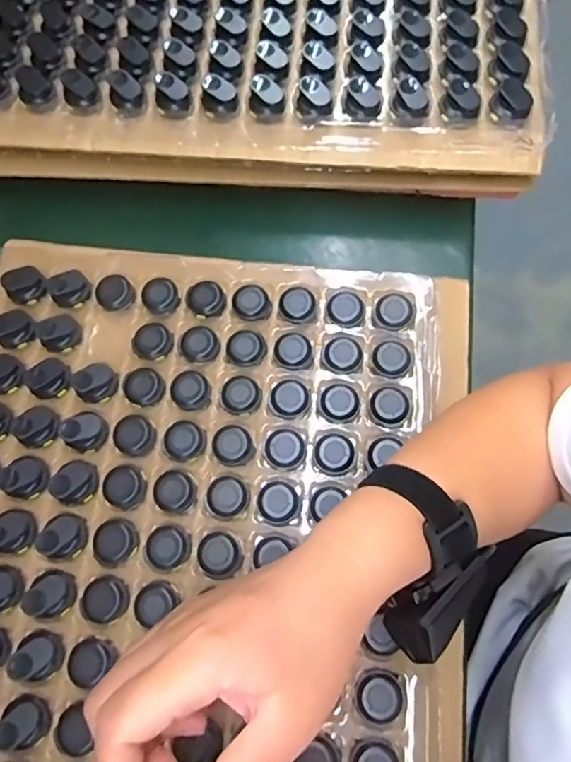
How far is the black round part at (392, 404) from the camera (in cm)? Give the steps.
Edge pixels: (369, 406), (409, 406)
Actual size ≈ 2.9 cm
Size in pixels = 409 - 369 = 40 px
Focal length ≈ 550 px
Depth = focal length · actual size / size in pixels = 550 · 2.9 / 40 = 39.9 cm
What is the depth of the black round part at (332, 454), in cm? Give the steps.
Edge pixels: (334, 433), (334, 474)
Actual size ≈ 2.9 cm
Size in pixels = 474 - 433 = 41 px
Depth = focal length · actual size / size in pixels = 550 · 2.9 / 41 = 38.9 cm
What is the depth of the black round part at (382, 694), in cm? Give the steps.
Edge pixels: (380, 671), (379, 724)
Actual size ≈ 3.3 cm
Size in pixels = √((380 - 379)² + (724 - 671)²) = 53 px
Depth = focal length · actual size / size in pixels = 550 · 3.3 / 53 = 34.2 cm
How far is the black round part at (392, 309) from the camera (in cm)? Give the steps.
Edge pixels: (374, 311), (413, 311)
Actual size ≈ 2.9 cm
Size in pixels = 413 - 374 = 39 px
Depth = focal length · actual size / size in pixels = 550 · 2.9 / 39 = 40.9 cm
